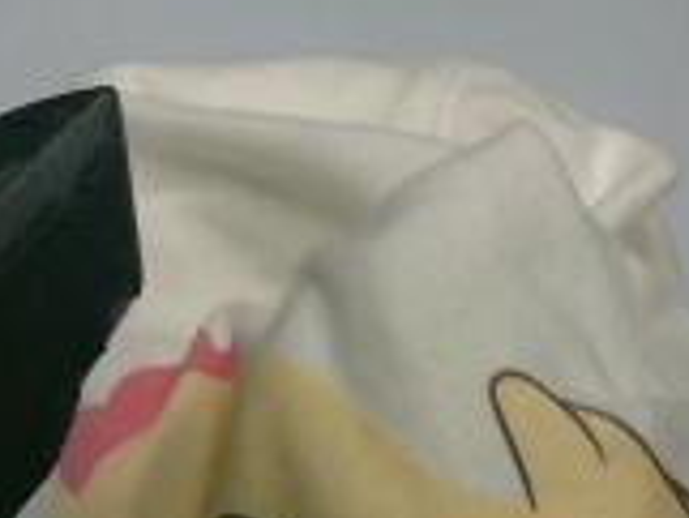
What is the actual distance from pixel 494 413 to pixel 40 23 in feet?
0.730

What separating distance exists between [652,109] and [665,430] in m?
0.179

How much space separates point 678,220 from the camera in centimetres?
23.6

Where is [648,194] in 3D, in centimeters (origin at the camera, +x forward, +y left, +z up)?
(15.4, -5.2, 1.1)

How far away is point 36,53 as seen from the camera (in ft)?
0.892

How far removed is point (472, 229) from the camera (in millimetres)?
108

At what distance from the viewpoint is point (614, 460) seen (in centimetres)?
10.2

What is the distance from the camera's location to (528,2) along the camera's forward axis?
0.292 meters

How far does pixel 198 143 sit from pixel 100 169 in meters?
0.054

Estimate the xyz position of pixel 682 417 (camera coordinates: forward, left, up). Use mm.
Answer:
(100, -37, -17)

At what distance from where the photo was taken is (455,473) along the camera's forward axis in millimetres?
101

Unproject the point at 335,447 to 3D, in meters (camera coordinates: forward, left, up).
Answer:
(0.102, 0.001, -0.020)

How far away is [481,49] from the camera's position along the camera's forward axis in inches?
10.88

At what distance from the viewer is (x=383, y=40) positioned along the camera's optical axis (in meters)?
0.279

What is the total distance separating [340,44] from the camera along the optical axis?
276 mm
